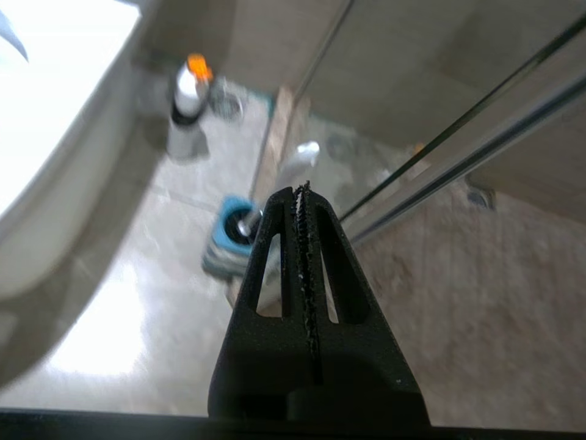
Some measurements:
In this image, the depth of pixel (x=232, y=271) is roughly seventy-two centimetres.
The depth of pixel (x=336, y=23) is eighty centimetres.
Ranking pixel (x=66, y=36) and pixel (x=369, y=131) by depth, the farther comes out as pixel (x=369, y=131).
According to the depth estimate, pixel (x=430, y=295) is ninety-four centimetres from the camera.
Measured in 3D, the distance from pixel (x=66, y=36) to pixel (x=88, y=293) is forty-six centimetres.
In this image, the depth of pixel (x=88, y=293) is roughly seventy-one centimetres.
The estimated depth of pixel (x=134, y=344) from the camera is seventy-one centimetres.
